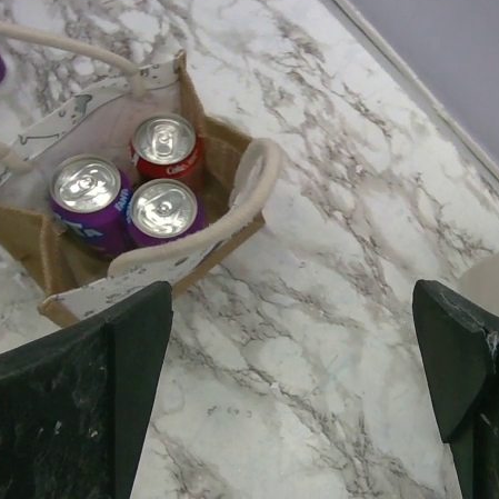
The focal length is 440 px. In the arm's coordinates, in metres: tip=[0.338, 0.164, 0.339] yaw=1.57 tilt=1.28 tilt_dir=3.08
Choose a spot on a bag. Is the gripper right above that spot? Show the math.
Bag: at (1, 188)
Going straight down, the gripper lands at: (232, 374)
Offset right in the image ≈ -0.189 m
Offset up in the image ≈ 0.122 m
Image right, in the arm's axes = (cos(yaw), sin(yaw)) = (cos(1.57), sin(1.57)) = (0.001, 1.000)
Image up, in the arm's axes = (-sin(yaw), cos(yaw)) = (-1.000, 0.001)
Move = offset right · image right + offset up · image up = -0.189 · (0.001, 1.000) + 0.122 · (-1.000, 0.001) = (-0.122, -0.189) m
Target = tip + move = (0.338, 0.164) + (-0.122, -0.189) = (0.216, -0.025) m
Distance to move = √((-0.122)² + (-0.189)²) = 0.225 m
Lined up (within 0.02 m)? 0.225 ≥ 0.02, so no
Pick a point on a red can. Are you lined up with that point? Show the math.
Red can: at (167, 148)
Going straight down, the gripper lands at: (232, 374)
Offset right in the image ≈ -0.074 m
Offset up in the image ≈ 0.180 m
Image right, in the arm's axes = (cos(yaw), sin(yaw)) = (cos(1.57), sin(1.57)) = (0.001, 1.000)
Image up, in the arm's axes = (-sin(yaw), cos(yaw)) = (-1.000, 0.001)
Move = offset right · image right + offset up · image up = -0.074 · (0.001, 1.000) + 0.180 · (-1.000, 0.001) = (-0.180, -0.074) m
Target = tip + move = (0.338, 0.164) + (-0.180, -0.074) = (0.158, 0.090) m
Distance to move = √((-0.180)² + (-0.074)²) = 0.195 m
Lined up (within 0.02 m)? 0.195 ≥ 0.02, so no
